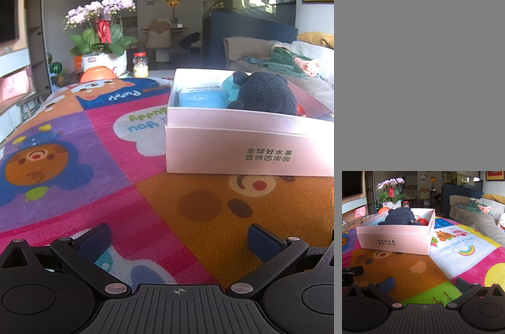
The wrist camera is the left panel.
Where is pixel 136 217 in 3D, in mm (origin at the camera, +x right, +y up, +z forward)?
(-25, -40, 165)

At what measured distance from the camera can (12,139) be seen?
26.2 centimetres

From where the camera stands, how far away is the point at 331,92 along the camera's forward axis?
34.51 inches

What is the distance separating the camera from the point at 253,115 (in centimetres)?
16.5

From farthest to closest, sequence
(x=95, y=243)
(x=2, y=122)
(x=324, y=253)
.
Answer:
1. (x=2, y=122)
2. (x=95, y=243)
3. (x=324, y=253)

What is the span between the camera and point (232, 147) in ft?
0.605

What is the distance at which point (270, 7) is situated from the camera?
5.537 feet

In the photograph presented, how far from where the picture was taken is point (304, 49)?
1355mm

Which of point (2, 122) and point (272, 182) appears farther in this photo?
point (2, 122)

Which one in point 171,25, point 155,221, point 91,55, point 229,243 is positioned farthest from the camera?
point 171,25

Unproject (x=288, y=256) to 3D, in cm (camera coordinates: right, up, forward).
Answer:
(5.0, -3.7, 7.2)

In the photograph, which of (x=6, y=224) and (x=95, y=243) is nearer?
(x=95, y=243)

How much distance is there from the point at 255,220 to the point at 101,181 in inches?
5.77

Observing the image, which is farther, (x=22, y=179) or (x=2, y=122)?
(x=2, y=122)

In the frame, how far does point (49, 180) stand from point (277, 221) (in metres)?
0.221

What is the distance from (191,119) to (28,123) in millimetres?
296

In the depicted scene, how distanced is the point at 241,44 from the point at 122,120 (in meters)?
1.755

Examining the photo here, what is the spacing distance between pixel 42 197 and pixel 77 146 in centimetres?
9.1

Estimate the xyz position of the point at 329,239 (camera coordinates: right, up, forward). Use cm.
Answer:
(13.4, -5.9, 13.0)

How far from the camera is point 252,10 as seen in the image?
1.659 m

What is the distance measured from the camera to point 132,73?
1101 millimetres

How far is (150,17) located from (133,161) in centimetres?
538.7

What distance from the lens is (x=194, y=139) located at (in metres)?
0.184
